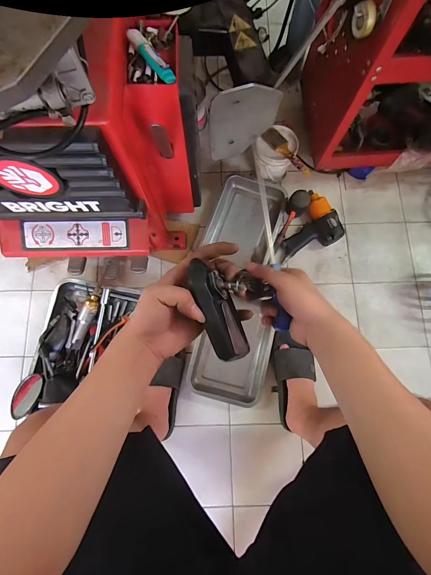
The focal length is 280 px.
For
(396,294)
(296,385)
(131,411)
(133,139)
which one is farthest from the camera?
(396,294)

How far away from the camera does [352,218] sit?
939 mm

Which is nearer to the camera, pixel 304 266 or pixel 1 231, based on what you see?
pixel 1 231

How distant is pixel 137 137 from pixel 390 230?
814 mm

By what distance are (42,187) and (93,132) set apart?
0.612 feet

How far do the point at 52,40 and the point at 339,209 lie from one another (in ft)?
3.033

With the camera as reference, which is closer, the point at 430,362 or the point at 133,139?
the point at 133,139

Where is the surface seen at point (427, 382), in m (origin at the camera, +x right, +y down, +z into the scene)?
(0.622, 0.279, 0.827)

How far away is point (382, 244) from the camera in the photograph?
3.006 ft

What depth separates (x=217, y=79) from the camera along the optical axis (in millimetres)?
1058

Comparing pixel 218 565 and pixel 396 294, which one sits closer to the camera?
pixel 218 565

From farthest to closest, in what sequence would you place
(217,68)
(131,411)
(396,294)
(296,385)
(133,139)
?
1. (217,68)
2. (396,294)
3. (296,385)
4. (133,139)
5. (131,411)

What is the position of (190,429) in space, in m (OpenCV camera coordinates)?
(-0.071, 0.410, 0.810)

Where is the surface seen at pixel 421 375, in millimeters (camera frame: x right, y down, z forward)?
(613, 261, 834)

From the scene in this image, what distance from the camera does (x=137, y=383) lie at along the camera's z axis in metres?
0.311

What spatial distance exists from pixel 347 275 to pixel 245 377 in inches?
17.87

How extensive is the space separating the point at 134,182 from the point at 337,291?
670 mm

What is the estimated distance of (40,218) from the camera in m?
0.618

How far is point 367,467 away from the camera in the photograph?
29.3cm

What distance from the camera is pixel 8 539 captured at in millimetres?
226

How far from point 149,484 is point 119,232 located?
1.623 feet

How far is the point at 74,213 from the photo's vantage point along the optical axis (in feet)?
1.990

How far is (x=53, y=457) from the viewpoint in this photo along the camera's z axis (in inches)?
10.28
